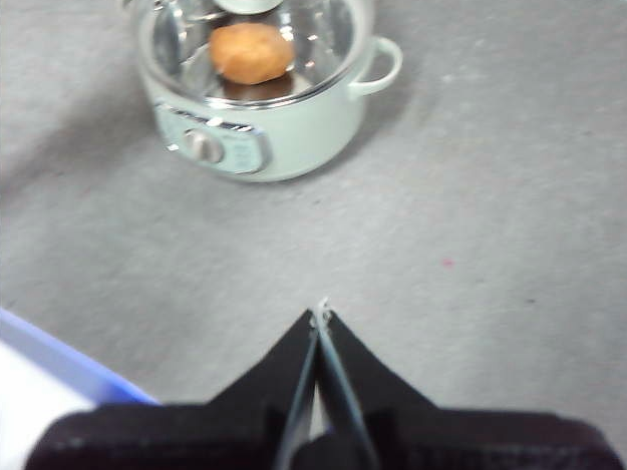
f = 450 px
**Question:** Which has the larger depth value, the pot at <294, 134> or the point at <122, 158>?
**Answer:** point at <122, 158>

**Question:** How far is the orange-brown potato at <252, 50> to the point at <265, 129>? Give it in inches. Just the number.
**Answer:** 4.6

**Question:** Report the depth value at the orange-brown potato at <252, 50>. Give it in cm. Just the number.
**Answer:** 48.4

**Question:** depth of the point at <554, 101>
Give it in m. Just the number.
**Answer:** 0.577

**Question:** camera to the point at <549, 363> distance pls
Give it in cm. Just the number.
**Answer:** 43.1

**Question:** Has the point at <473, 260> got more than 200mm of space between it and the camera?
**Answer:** Yes

